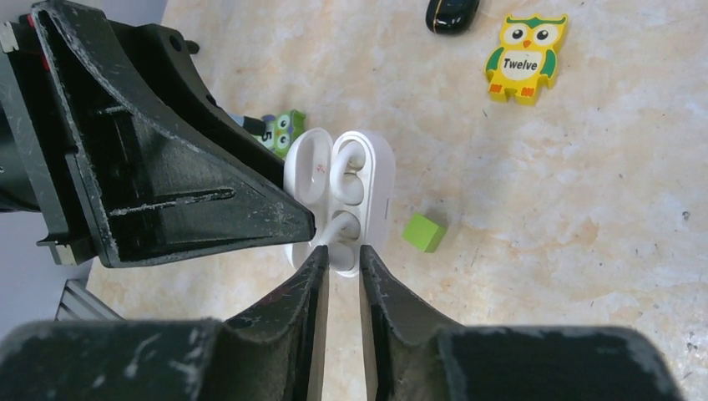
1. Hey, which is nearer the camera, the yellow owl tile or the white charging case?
The white charging case
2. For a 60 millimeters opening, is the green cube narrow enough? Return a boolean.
True
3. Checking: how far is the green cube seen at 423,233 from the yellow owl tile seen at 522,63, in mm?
158 millimeters
